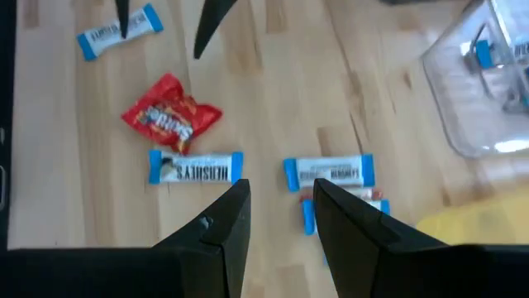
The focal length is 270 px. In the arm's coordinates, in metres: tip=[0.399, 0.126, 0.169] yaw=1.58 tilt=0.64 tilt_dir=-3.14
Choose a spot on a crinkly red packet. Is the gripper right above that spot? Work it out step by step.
Crinkly red packet: at (168, 117)
Where the gripper would land: (272, 212)
Offset right in the picture ≈ -0.108 m
Offset up in the picture ≈ 0.093 m
Picture right, in the arm's axes = (cos(yaw), sin(yaw)) = (cos(1.58), sin(1.58)) = (-0.009, 1.000)
Picture up, in the arm's axes = (-sin(yaw), cos(yaw)) = (-1.000, -0.009)
Move = offset right × picture right + offset up × picture up = -0.108 × (-0.009, 1.000) + 0.093 × (-1.000, -0.009) = (-0.092, -0.109) m
Target = tip + move = (0.399, 0.126) + (-0.092, -0.109) = (0.307, 0.017) m
Distance to move = √((-0.092)² + (-0.109)²) = 0.143 m
Lined up (within 0.02 m)? 0.143 ≥ 0.02, so no
